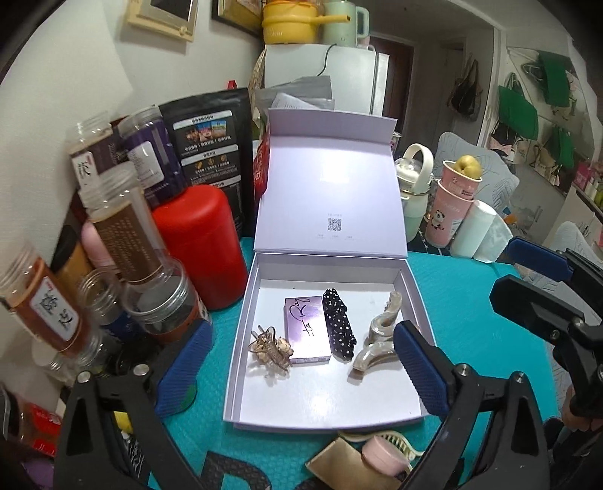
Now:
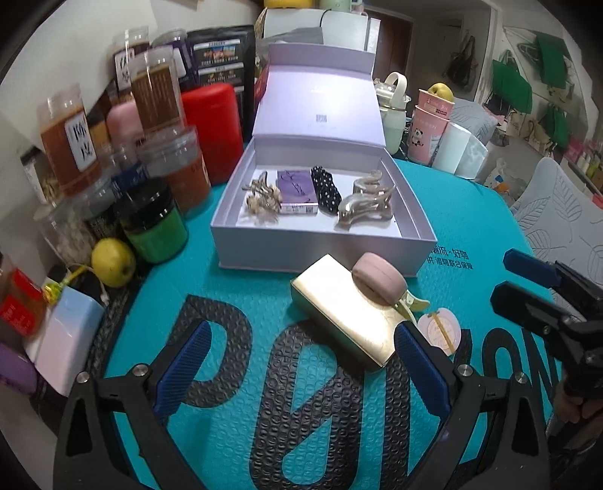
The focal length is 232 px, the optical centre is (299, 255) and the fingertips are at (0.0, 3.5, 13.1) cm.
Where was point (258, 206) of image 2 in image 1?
[266, 358]
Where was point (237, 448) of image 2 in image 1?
out of view
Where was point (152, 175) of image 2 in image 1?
[144, 331]
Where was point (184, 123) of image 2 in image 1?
[167, 258]
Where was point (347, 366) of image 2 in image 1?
out of view
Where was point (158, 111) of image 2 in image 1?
[134, 265]
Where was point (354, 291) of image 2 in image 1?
[362, 471]
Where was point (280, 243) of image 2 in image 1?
[292, 421]
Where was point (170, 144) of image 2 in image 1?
[157, 309]
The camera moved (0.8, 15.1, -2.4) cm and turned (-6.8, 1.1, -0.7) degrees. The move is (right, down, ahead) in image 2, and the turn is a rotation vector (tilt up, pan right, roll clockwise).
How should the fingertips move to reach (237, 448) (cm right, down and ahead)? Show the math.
Match in image 1: out of view, so can't triangulate
Depth by eye ≈ 12.6 cm
Right of the camera ≈ -4.7 cm
Down from the camera ≈ 14.7 cm
Offset = (right, down, depth) - fingertips = (-4.7, 14.7, 12.6) - (0.0, 3.5, 13.1) = (-4.7, 11.2, -0.5) cm
Between the fingers? no
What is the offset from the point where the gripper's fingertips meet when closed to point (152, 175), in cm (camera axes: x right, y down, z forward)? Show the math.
Match in image 1: (144, 331)
Lens distortion: too large to triangulate
Depth by eye ≈ 22.7 cm
Right of the camera ≈ -17.9 cm
Down from the camera ≈ -9.6 cm
Offset = (right, down, depth) - fingertips = (-17.9, -9.6, 22.7) - (0.0, 3.5, 13.1) = (-17.9, -13.1, 9.6) cm
Between the fingers? no
